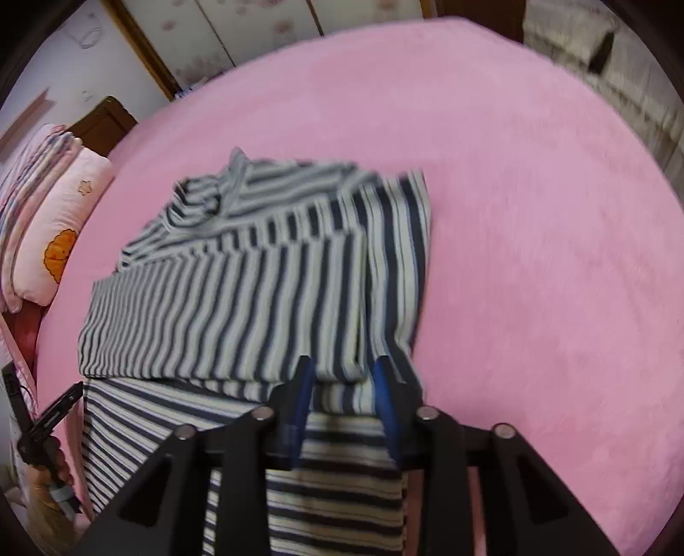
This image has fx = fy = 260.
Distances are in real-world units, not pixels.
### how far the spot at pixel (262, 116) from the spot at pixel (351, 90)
0.159 meters.

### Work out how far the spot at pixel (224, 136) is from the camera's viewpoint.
0.371 meters.

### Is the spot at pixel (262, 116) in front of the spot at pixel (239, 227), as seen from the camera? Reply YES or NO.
NO.

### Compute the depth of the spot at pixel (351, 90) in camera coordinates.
0.319 meters.

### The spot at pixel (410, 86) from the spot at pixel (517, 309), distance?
0.344 meters.

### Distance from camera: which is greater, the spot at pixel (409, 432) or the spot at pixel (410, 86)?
The spot at pixel (410, 86).

